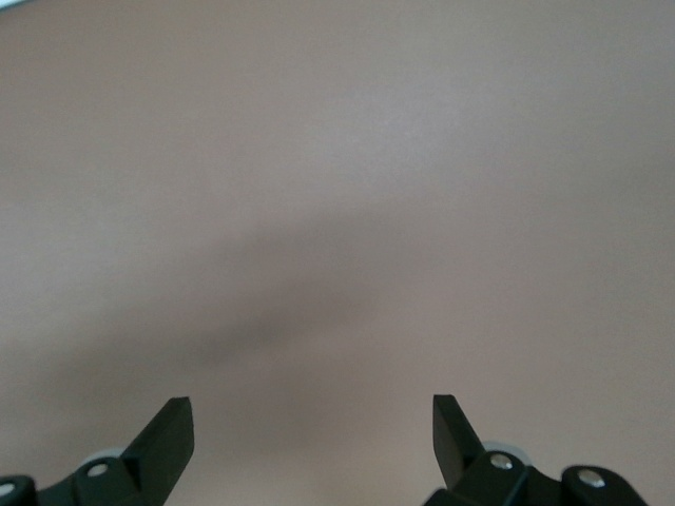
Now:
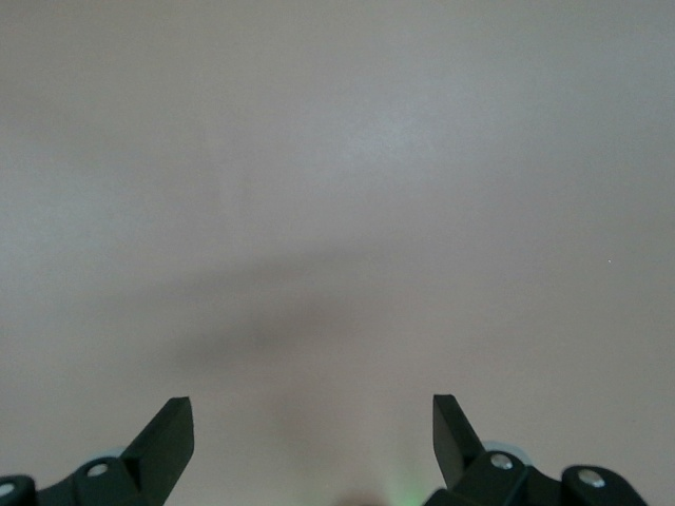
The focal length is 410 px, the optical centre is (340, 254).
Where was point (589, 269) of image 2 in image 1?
[654, 290]
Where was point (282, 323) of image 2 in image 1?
[312, 378]
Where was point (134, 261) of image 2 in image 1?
[145, 326]
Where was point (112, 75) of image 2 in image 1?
[99, 127]
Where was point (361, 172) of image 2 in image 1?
[386, 207]
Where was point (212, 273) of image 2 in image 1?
[231, 332]
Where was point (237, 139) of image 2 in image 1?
[245, 184]
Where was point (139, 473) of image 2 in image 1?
on the gripper
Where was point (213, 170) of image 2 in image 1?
[221, 220]
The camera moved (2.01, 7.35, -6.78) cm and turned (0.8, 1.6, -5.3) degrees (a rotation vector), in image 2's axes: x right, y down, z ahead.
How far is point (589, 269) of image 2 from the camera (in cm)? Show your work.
In image 1: (654, 290)
Lens distortion: small
Without the rotation = (654, 290) rotated by (-0.8, -1.6, 5.3) degrees = (632, 323)
Disparity in y = 323 - 269 = 54 px
Pixels from centre = 323 - 254 = 69 px
Depth = (focal length × move down - pixels from centre × move ahead) / disparity = (410 × 7.35 - 69 × (-6.78)) / 54 = (3013.5 - (-467.82)) / 54 = 3481.32 / 54 = 64.5 cm
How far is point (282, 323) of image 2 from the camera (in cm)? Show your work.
In image 1: (312, 378)
Lens distortion: small
Without the rotation = (312, 378) rotated by (-0.8, -1.6, 5.3) degrees = (289, 381)
Disparity in y = 381 - 323 = 58 px
Pixels from centre = 381 - 254 = 127 px
Depth = (focal length × move down - pixels from centre × move ahead) / disparity = (410 × 7.35 - 127 × (-6.78)) / 58 = (3013.5 - (-861.06)) / 58 = 3874.56 / 58 = 66.8 cm
